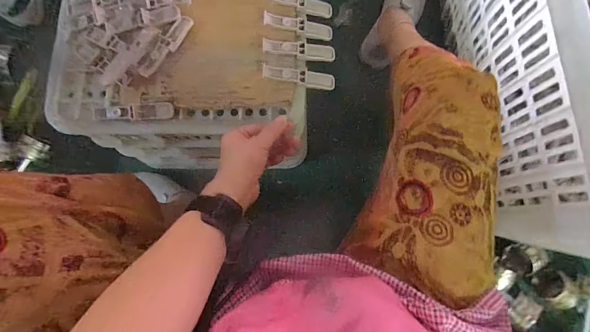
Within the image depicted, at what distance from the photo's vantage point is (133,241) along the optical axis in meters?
0.38

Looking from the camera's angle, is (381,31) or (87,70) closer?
(87,70)

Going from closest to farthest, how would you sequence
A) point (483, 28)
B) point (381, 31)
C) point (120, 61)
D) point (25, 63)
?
point (120, 61)
point (483, 28)
point (381, 31)
point (25, 63)

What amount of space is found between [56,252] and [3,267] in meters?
0.04

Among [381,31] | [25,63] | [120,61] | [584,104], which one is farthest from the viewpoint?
[25,63]

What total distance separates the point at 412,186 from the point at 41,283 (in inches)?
14.07

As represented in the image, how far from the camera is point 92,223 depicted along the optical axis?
354 mm

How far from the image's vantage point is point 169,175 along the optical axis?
683 millimetres

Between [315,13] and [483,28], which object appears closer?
[315,13]

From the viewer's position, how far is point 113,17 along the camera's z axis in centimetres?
46.0

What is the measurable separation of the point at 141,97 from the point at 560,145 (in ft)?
1.78

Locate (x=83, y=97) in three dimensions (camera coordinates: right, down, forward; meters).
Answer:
(-0.290, -0.096, 0.473)

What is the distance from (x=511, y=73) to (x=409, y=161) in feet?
0.82

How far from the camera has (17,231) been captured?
297mm

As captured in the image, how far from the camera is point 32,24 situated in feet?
2.58

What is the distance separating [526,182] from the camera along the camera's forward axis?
48.5 cm

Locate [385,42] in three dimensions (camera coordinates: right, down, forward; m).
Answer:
(0.189, -0.257, 0.680)

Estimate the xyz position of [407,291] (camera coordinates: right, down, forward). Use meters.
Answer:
(0.115, 0.127, 0.347)

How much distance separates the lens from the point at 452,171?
35.3 centimetres

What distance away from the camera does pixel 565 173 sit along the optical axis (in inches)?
16.23

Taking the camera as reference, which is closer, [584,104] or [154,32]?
[584,104]

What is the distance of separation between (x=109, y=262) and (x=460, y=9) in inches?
28.08

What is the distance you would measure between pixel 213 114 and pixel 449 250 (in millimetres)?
333
